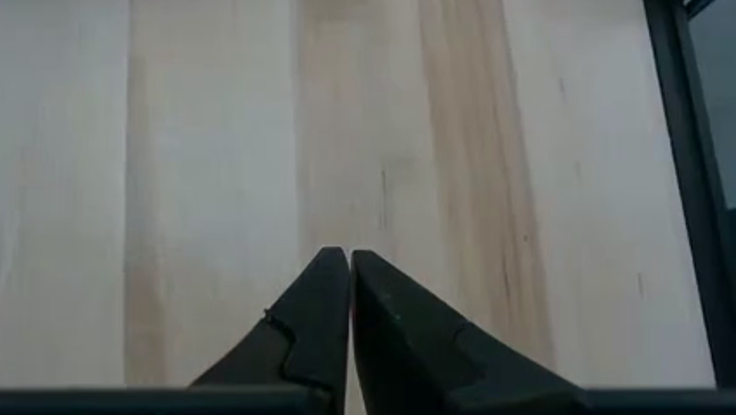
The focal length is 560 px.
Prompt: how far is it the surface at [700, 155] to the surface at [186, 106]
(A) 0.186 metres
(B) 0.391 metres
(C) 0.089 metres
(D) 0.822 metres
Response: A

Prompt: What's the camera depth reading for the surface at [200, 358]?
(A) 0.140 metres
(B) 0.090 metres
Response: A

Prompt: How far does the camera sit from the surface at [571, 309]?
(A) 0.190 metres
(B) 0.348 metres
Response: A

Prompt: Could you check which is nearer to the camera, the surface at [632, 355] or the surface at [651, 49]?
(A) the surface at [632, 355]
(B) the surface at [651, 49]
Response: A

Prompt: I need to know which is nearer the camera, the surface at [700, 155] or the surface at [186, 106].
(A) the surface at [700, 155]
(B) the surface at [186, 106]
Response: B

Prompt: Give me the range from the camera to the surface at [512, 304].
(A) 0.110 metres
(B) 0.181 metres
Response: B

